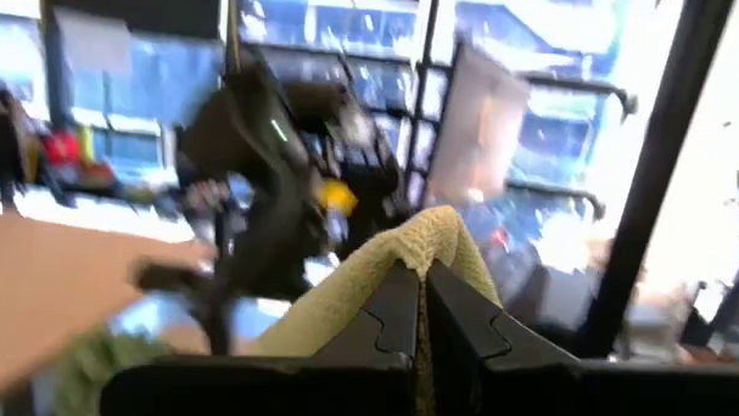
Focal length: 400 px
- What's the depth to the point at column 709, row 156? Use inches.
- 97.4 inches.
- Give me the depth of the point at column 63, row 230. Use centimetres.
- 117.2 centimetres.
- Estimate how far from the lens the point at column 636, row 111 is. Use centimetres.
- 316.7 centimetres.
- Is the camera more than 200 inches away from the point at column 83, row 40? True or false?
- False.
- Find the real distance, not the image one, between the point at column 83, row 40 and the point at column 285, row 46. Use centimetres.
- 159.9 centimetres.
